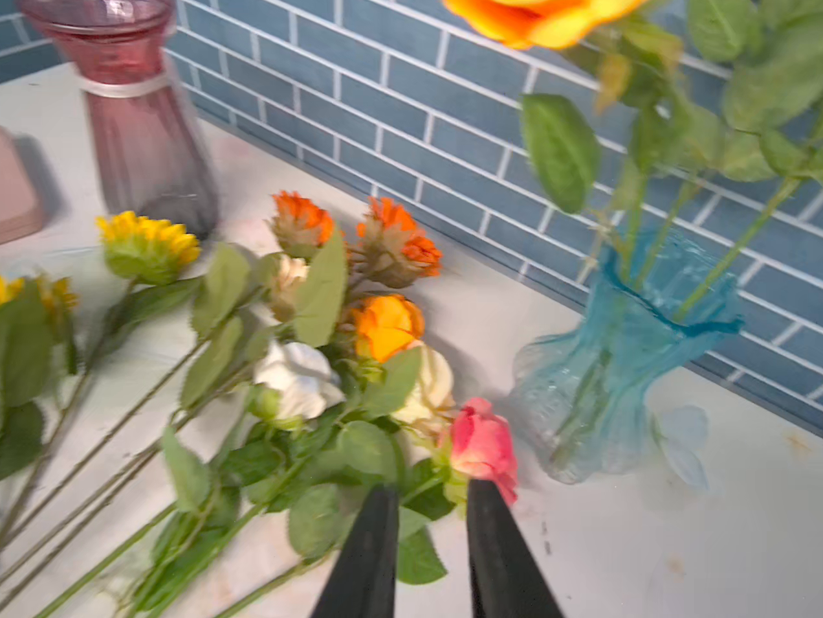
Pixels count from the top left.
Along the line the hand is pointing, how far ahead of the fingertips does the aqua vase near x=585, y=374 lie?
(1) 0.047 m (2) 0.090 m (3) 0.174 m
Answer: 3
Calculate the gripper-frame translation, excluding approach, that aligns the gripper with the green stem near x=136, y=536.
(1) right 0.195 m and up 0.205 m (2) left 0.195 m and up 0.205 m (3) right 0.195 m and down 0.205 m (4) left 0.195 m and down 0.205 m
Answer: 4
Estimate the distance from the fingertips to the pink rose near x=481, y=455.
(1) 0.493 m (2) 0.249 m
Answer: 2
What advance is still needed to bring the fingertips level with the green stem near x=136, y=536?
(1) 0.119 m (2) 0.070 m
Answer: 1
Relative to the gripper, how far over to the left or right is the aqua vase near x=585, y=374?
(1) left 0.111 m (2) right 0.111 m
Answer: 2
